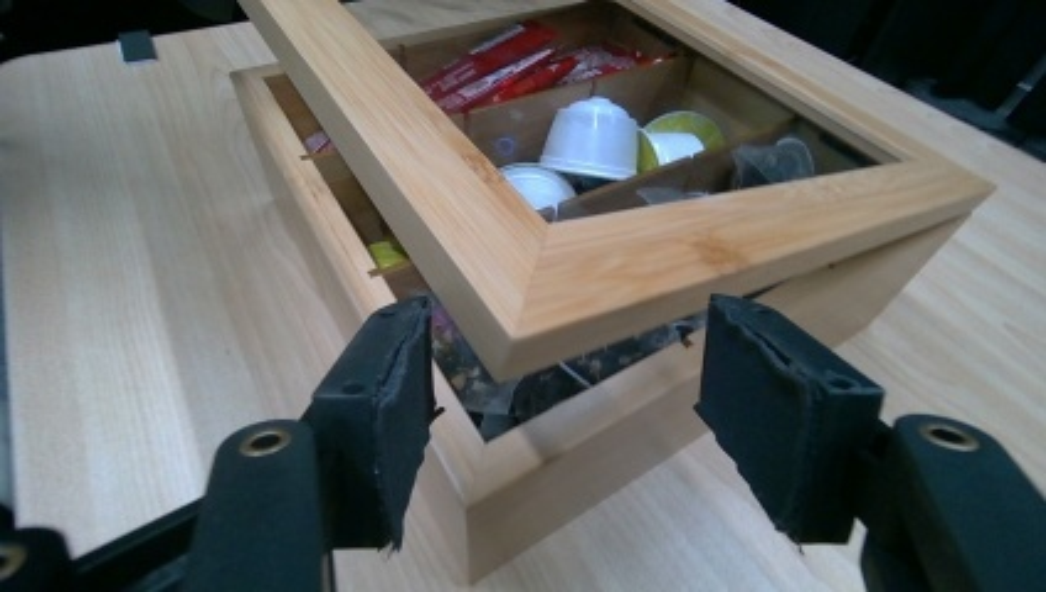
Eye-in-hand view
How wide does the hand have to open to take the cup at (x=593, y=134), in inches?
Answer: Around 1.6 inches
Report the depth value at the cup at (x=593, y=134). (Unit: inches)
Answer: Around 9.3 inches
